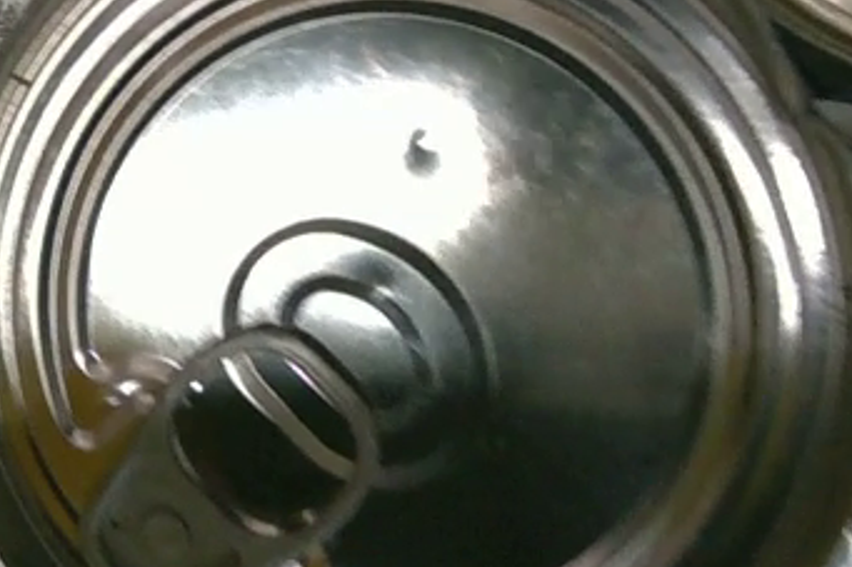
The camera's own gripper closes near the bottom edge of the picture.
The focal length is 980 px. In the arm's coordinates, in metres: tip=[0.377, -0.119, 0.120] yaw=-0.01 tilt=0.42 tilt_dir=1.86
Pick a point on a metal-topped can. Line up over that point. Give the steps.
Metal-topped can: at (408, 283)
Where the gripper would land: (389, 547)
Gap right in the picture ≈ 0.003 m
Gap up in the picture ≈ 0.026 m
Picture right, in the arm's axes = (cos(yaw), sin(yaw)) = (cos(-0.01), sin(-0.01)) = (1.000, -0.010)
Picture up, in the arm's axes = (-sin(yaw), cos(yaw)) = (0.010, 1.000)
Move = gap right * picture right + gap up * picture up = 0.003 * (1.000, -0.010) + 0.026 * (0.010, 1.000) = (0.003, 0.026) m
Target = tip + move = (0.377, -0.119) + (0.003, 0.026) = (0.380, -0.093) m
Distance to move = sqrt(0.003^2 + 0.026^2) = 0.026 m
Lined up already (within 0.02 m)? 0.026 >= 0.02, so no
